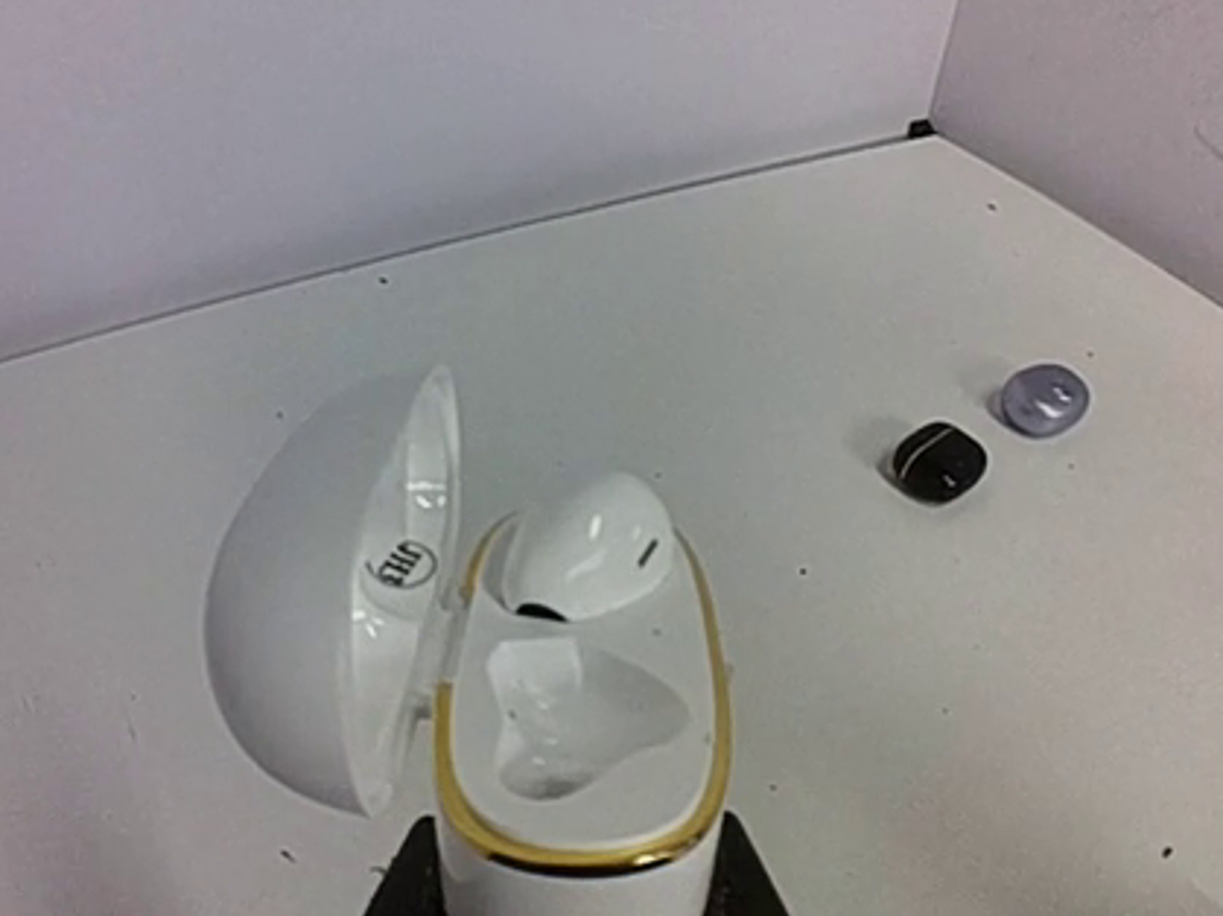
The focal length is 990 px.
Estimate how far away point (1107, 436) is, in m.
0.575
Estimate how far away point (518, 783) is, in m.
0.067
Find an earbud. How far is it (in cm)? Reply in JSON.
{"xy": [591, 552], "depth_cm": 8.6}
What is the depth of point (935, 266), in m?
0.730
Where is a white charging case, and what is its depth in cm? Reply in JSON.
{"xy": [579, 730], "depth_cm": 7.1}
